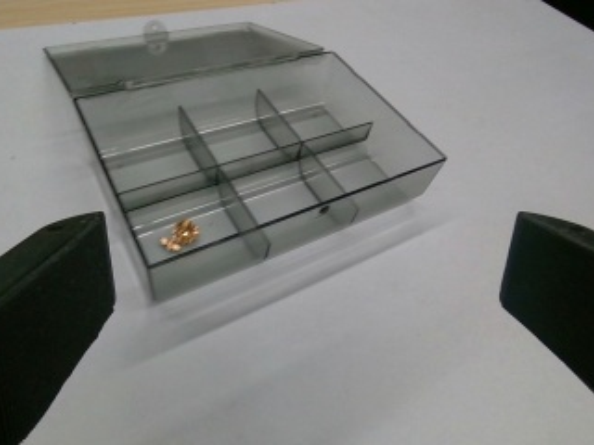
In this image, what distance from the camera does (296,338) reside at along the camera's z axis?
0.20m

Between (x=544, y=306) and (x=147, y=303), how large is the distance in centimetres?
17.3

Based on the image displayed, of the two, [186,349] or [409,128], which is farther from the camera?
[409,128]

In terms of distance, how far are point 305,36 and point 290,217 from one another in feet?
0.87

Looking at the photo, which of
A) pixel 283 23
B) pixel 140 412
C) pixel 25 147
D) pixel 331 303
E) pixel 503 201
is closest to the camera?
pixel 140 412

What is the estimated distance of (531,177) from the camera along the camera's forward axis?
321 millimetres

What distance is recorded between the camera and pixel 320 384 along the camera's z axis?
0.19 m

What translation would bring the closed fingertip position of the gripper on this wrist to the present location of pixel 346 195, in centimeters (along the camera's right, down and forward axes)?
(2.0, -1.6, 9.6)

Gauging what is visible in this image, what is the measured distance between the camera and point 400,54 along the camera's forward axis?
0.40 metres

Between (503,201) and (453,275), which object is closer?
(453,275)

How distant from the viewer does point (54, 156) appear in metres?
0.25

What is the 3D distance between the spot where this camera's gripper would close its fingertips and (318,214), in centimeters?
9.3

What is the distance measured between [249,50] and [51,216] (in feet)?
0.72

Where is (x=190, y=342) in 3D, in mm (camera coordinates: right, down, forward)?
(-52, 58, 192)

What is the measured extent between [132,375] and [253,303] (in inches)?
2.61

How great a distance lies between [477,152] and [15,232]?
323 millimetres

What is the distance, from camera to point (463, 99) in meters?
0.37

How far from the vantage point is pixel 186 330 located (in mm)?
195

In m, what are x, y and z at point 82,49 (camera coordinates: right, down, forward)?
(-0.171, -0.138, 0.312)

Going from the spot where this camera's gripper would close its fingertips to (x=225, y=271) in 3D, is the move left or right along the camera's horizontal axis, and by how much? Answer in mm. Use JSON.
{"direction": "left", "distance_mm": 42}

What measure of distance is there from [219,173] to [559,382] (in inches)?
8.48

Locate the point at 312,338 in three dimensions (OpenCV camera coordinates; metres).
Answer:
(0.008, 0.059, 0.205)

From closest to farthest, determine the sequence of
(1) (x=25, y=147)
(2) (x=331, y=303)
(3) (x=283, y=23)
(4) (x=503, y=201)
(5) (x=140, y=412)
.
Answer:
(5) (x=140, y=412) < (2) (x=331, y=303) < (1) (x=25, y=147) < (4) (x=503, y=201) < (3) (x=283, y=23)

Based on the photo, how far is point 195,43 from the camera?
34.4 cm

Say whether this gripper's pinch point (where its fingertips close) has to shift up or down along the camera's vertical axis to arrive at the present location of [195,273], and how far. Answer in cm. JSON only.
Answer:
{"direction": "down", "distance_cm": 2.2}

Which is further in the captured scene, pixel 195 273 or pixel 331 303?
pixel 331 303

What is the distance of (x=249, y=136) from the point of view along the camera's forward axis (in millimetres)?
287
